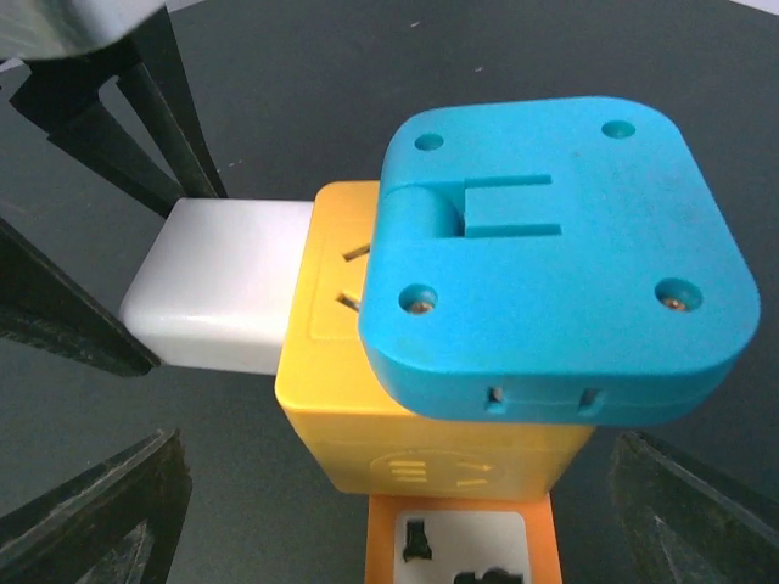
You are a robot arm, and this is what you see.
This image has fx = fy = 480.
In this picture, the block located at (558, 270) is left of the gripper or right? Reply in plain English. The block located at (558, 270) is positioned to the gripper's right.
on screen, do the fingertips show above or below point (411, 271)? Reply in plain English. The fingertips appear below point (411, 271) in the image.
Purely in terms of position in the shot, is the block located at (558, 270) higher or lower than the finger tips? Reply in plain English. The block located at (558, 270) is higher in the shot.
